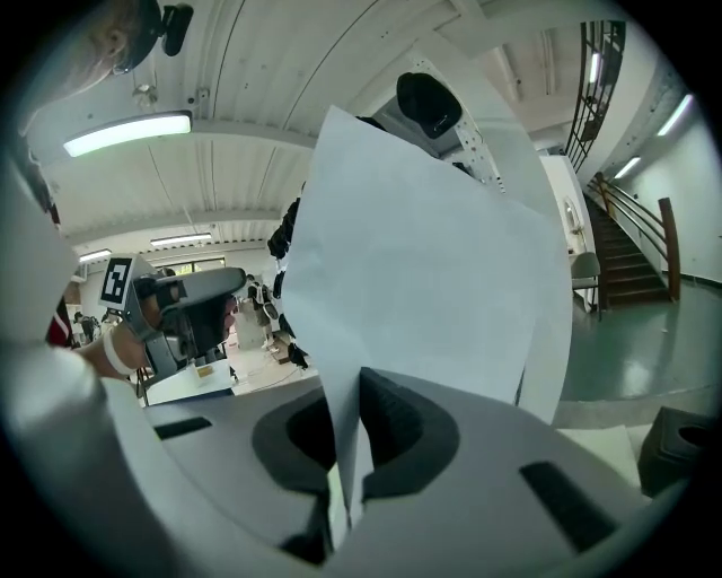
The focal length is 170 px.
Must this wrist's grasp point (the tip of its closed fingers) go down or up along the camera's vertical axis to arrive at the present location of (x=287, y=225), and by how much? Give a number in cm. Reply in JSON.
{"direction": "up", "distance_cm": 52.7}

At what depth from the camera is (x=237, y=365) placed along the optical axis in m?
2.688

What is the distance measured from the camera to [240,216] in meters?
2.598

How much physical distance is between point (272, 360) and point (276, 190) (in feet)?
9.840

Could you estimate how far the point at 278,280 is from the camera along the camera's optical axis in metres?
1.629

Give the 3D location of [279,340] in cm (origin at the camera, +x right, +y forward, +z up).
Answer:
(-190.8, 365.0, -127.9)

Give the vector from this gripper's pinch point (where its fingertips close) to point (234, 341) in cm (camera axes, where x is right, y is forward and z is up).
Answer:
(-309.7, 338.1, -131.5)

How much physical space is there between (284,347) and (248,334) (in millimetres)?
1169

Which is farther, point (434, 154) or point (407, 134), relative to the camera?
point (434, 154)

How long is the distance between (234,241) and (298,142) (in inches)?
147.34

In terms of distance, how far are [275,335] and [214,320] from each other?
173.34 inches

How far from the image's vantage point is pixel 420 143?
728 millimetres

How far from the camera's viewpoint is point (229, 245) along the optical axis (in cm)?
382.8

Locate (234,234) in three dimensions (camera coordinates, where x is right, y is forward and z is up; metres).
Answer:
(-3.083, 3.481, 1.253)

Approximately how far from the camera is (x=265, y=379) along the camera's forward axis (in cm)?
214.1

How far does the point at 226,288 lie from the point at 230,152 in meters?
2.318

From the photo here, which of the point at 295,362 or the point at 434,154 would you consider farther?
the point at 295,362

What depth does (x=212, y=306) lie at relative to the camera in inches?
6.40

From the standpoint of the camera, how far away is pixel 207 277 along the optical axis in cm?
14.3

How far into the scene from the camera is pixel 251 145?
134.9 centimetres

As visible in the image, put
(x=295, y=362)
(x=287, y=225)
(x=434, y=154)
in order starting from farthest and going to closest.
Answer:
(x=295, y=362), (x=287, y=225), (x=434, y=154)

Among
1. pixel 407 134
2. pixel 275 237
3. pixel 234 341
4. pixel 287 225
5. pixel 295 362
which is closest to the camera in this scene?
pixel 407 134

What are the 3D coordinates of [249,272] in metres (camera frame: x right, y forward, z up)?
(-2.973, 4.078, 0.351)

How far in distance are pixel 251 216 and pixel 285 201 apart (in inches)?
28.87

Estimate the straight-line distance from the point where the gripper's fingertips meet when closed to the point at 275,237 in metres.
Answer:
1.607

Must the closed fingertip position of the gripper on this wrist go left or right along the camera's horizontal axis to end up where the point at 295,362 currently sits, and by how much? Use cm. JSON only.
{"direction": "left", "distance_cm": 68.9}

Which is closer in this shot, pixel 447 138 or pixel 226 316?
pixel 226 316
